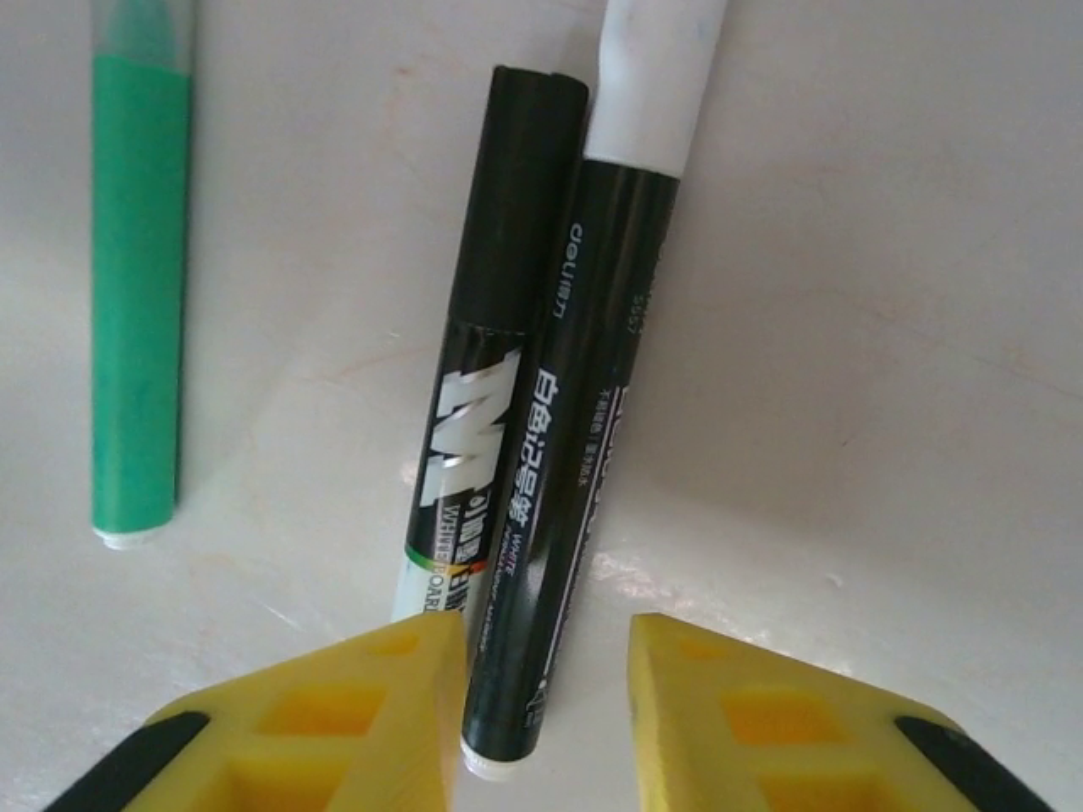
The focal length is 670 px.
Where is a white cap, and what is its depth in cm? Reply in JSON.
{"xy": [660, 70], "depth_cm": 9.0}
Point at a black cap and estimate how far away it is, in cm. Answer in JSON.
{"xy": [528, 170], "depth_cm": 9.9}
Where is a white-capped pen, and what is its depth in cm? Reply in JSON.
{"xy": [567, 425], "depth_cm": 10.5}
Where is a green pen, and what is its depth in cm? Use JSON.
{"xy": [137, 305], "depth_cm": 13.0}
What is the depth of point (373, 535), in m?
0.138
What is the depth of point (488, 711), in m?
0.123
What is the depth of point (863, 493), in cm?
10.6
